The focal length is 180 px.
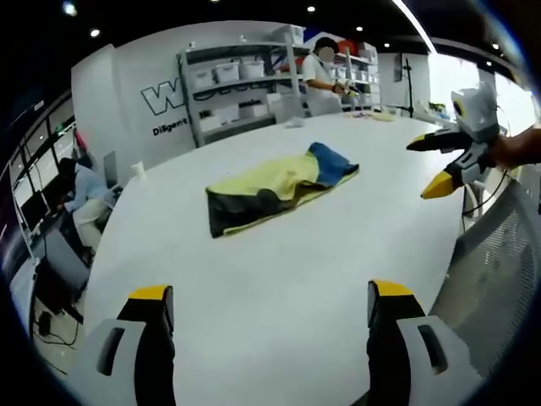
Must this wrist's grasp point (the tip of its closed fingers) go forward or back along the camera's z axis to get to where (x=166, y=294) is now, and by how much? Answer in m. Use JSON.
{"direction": "back", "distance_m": 0.047}

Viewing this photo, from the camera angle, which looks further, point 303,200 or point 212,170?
point 212,170

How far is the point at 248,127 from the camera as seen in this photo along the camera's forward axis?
2.54m

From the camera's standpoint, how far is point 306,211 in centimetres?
33.3

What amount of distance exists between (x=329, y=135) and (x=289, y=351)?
2.704 ft

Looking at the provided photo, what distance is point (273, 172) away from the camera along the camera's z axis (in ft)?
1.36

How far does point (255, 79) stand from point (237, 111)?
0.56m

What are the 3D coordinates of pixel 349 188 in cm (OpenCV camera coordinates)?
(17.0, -3.2, 37.8)

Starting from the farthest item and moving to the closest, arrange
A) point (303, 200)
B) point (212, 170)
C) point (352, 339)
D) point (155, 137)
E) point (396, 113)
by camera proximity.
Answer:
point (155, 137), point (396, 113), point (212, 170), point (303, 200), point (352, 339)

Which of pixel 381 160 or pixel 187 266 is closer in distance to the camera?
pixel 187 266

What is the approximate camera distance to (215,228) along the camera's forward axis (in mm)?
318

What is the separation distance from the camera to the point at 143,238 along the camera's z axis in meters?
0.33

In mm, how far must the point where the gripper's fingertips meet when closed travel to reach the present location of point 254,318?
102

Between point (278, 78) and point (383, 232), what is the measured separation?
2.50 m

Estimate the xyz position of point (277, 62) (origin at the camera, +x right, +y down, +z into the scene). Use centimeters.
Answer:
(6.8, -254.5, 253.2)

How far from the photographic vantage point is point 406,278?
176mm

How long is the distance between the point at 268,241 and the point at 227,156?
1.751 feet

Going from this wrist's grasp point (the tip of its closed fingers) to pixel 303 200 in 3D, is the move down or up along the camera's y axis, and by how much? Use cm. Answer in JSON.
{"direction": "up", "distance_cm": 5.4}

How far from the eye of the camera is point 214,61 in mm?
2004

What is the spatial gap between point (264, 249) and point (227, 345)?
0.15 m

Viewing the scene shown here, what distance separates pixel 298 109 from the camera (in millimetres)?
2303

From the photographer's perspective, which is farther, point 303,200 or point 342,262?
point 303,200

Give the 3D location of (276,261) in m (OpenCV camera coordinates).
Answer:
(0.004, 0.085, 0.247)

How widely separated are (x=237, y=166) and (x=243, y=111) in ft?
7.27

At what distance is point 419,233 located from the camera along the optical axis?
230mm

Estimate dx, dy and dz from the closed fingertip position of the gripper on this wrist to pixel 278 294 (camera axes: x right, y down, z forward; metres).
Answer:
(0.008, 0.063, 0.077)

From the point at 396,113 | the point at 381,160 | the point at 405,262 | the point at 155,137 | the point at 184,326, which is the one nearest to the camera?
the point at 184,326
